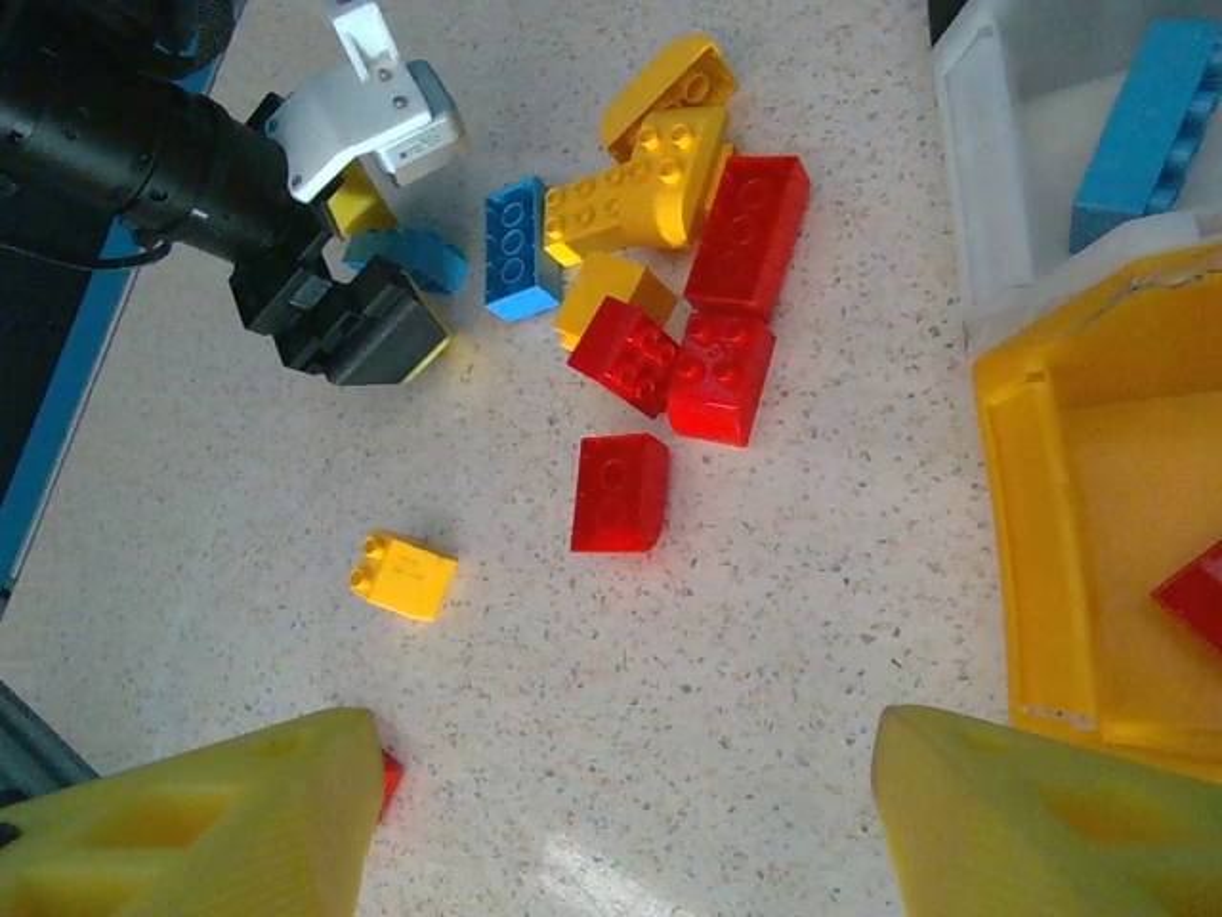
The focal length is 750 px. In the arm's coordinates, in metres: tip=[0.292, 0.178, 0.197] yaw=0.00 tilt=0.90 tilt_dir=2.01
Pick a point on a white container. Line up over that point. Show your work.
White container: pixel (974, 172)
Going straight down, the gripper lands at: (894, 727)
Error right in the image ~ 0.055 m
Error up in the image ~ 0.170 m
Image right, in the arm's axes = (cos(yaw), sin(yaw)) = (cos(0.00), sin(0.00)) = (1.000, 0.000)
Image up, in the arm's axes = (-sin(yaw), cos(yaw)) = (0.000, 1.000)
Move = error right * image right + error up * image up = 0.055 * (1.000, 0.000) + 0.170 * (0.000, 1.000) = (0.055, 0.170) m
New position = tip + move = (0.292, 0.178) + (0.055, 0.170) = (0.347, 0.348) m
Distance to move = sqrt(0.055**2 + 0.170**2) = 0.179 m
Lined up already (within 0.02 m)? 0.179 >= 0.02, so no
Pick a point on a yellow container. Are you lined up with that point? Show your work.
Yellow container: pixel (1070, 554)
Going straight down, the gripper lands at: (894, 727)
Error right in the image ~ 0.059 m
Error up in the image ~ 0.043 m
Image right, in the arm's axes = (cos(yaw), sin(yaw)) = (cos(0.00), sin(0.00)) = (1.000, 0.000)
Image up, in the arm's axes = (-sin(yaw), cos(yaw)) = (0.000, 1.000)
Move = error right * image right + error up * image up = 0.059 * (1.000, 0.000) + 0.043 * (0.000, 1.000) = (0.059, 0.043) m
New position = tip + move = (0.292, 0.178) + (0.059, 0.043) = (0.351, 0.221) m
Distance to move = sqrt(0.059**2 + 0.043**2) = 0.073 m
Lined up (within 0.02 m)? 0.073 >= 0.02, so no
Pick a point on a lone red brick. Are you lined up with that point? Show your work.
Lone red brick: pixel (621, 493)
Going straight down, the gripper lands at: (894, 727)
Error right in the image ~ -0.088 m
Error up in the image ~ 0.088 m
Image right, in the arm's axes = (cos(yaw), sin(yaw)) = (cos(0.00), sin(0.00)) = (1.000, 0.000)
Image up, in the arm's axes = (-sin(yaw), cos(yaw)) = (0.000, 1.000)
Move = error right * image right + error up * image up = -0.088 * (1.000, 0.000) + 0.088 * (0.000, 1.000) = (-0.088, 0.088) m
New position = tip + move = (0.292, 0.178) + (-0.088, 0.088) = (0.204, 0.266) m
Distance to move = sqrt((-0.088)**2 + 0.088**2) = 0.124 m
Lined up (within 0.02 m)? 0.124 >= 0.02, so no
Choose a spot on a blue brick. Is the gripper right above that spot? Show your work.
Blue brick: pixel (1146, 134)
Going straight down, the gripper lands at: (894, 727)
Error right in the image ~ 0.101 m
Error up in the image ~ 0.167 m
Image right, in the arm's axes = (cos(yaw), sin(yaw)) = (cos(0.00), sin(0.00)) = (1.000, 0.000)
Image up, in the arm's axes = (-sin(yaw), cos(yaw)) = (0.000, 1.000)
Move = error right * image right + error up * image up = 0.101 * (1.000, 0.000) + 0.167 * (0.000, 1.000) = (0.101, 0.167) m
New position = tip + move = (0.292, 0.178) + (0.101, 0.167) = (0.393, 0.345) m
Distance to move = sqrt(0.101**2 + 0.167**2) = 0.195 m
Lined up (within 0.02 m)? 0.195 >= 0.02, so no
